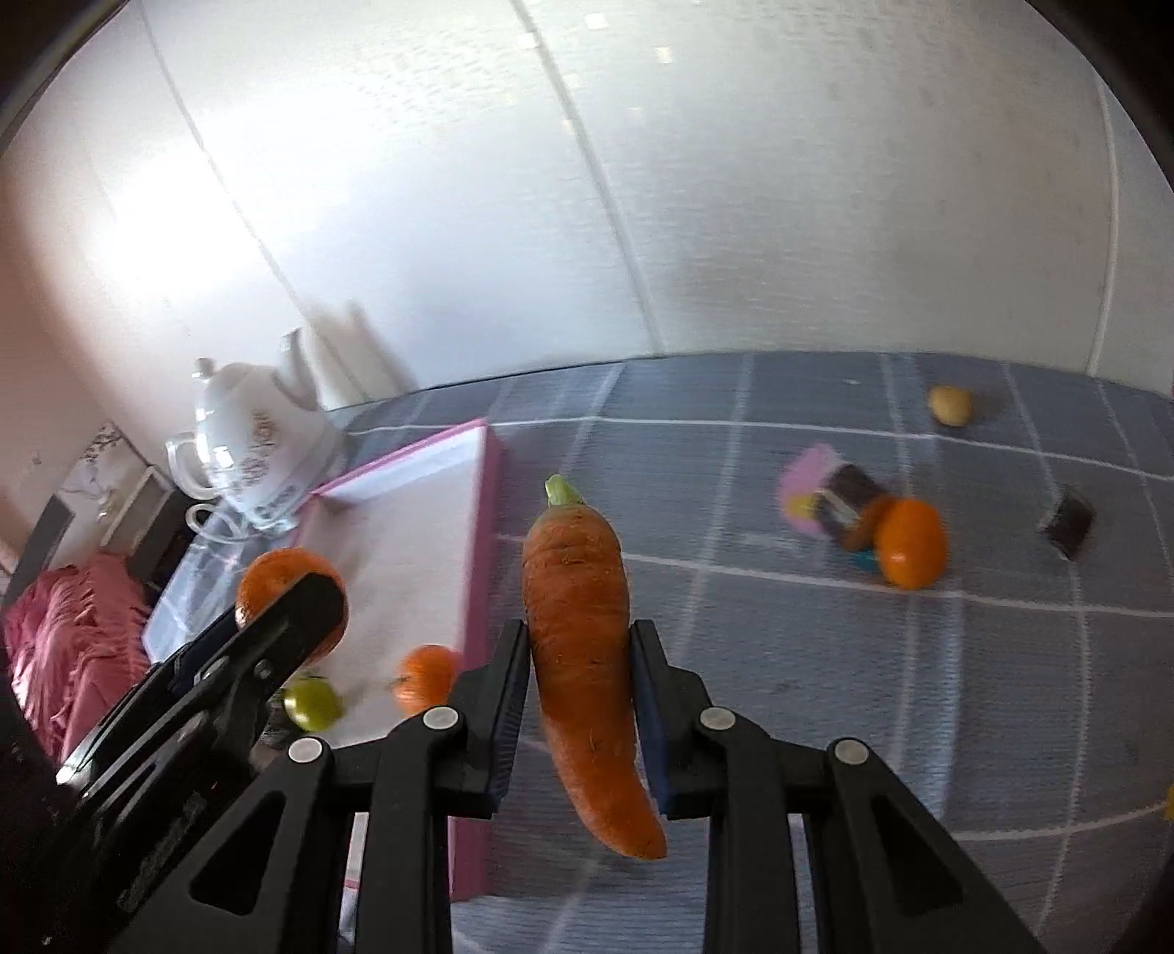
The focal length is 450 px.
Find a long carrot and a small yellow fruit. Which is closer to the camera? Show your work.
Long carrot: pixel (572, 568), depth ~ 11.8 cm
Small yellow fruit: pixel (952, 405), depth ~ 19.3 cm
Depths: 11.8 < 19.3
Answer: long carrot
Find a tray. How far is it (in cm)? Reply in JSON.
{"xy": [405, 525], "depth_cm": 32.6}
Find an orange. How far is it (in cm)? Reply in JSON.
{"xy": [910, 544], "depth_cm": 15.2}
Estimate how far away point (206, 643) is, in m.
0.111
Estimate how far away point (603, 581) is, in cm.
11.7
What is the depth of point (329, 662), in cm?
26.3
